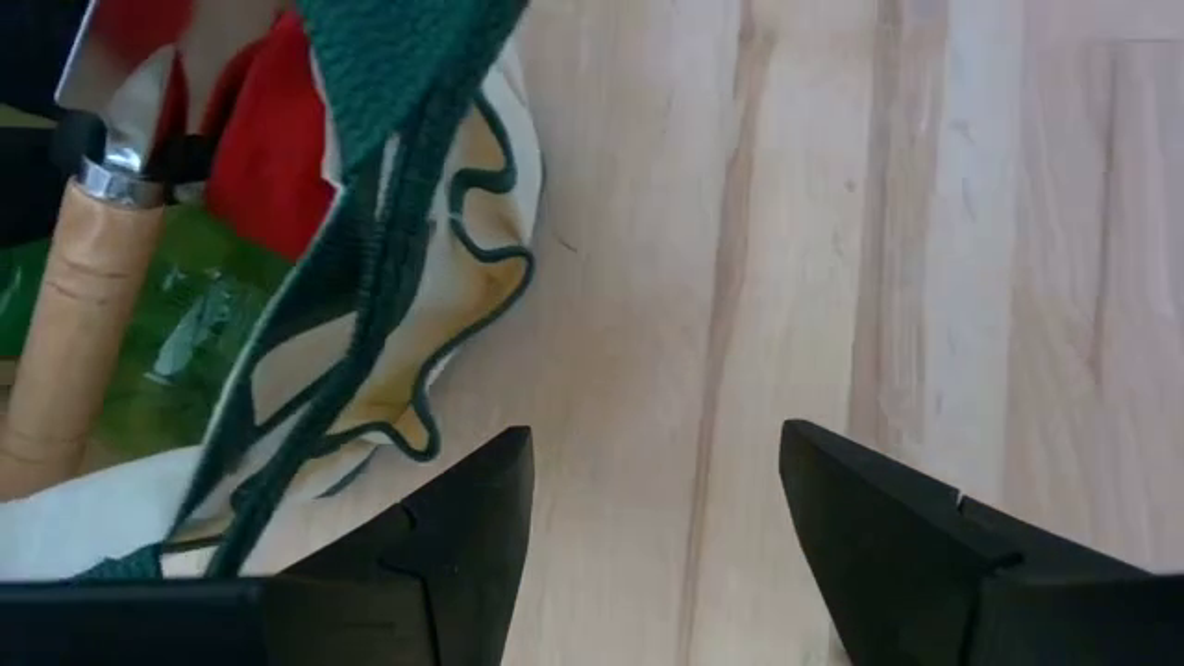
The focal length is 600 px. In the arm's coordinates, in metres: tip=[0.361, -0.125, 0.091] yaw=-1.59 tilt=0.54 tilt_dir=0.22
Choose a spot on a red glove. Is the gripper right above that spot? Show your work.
Red glove: at (261, 130)
Spot straight below the gripper: (667, 443)
Gap right in the picture ≈ -0.094 m
Gap up in the picture ≈ 0.076 m
Picture right, in the arm's axes = (cos(yaw), sin(yaw)) = (cos(-1.59), sin(-1.59)) = (-0.019, -1.000)
Picture up, in the arm's axes = (-sin(yaw), cos(yaw)) = (1.000, -0.019)
Move = gap right × picture right + gap up × picture up = -0.094 × (-0.019, -1.000) + 0.076 × (1.000, -0.019) = (0.078, 0.093) m
New position = tip + move = (0.361, -0.125) + (0.078, 0.093) = (0.439, -0.032) m
Distance to move = √(0.078² + 0.093²) = 0.121 m
Lined up (within 0.02 m)? 0.121 ≥ 0.02, so no
